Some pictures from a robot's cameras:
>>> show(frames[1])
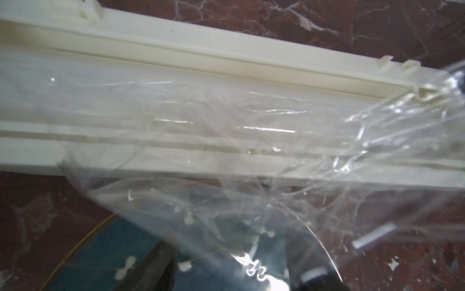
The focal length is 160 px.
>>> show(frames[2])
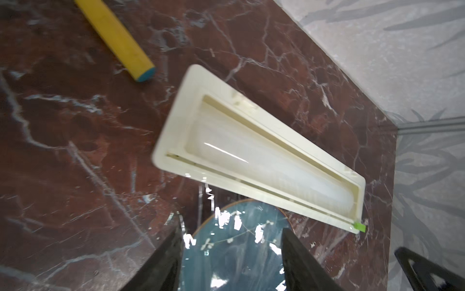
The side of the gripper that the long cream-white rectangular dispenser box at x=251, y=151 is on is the right.
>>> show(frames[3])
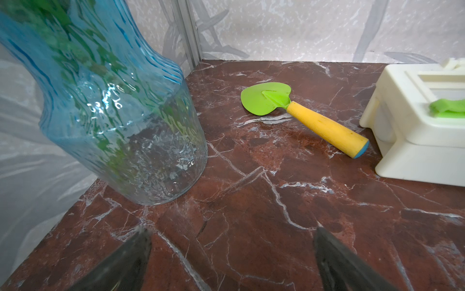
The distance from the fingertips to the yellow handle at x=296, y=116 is 180mm.
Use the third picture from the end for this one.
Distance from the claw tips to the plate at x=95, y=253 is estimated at 90mm.
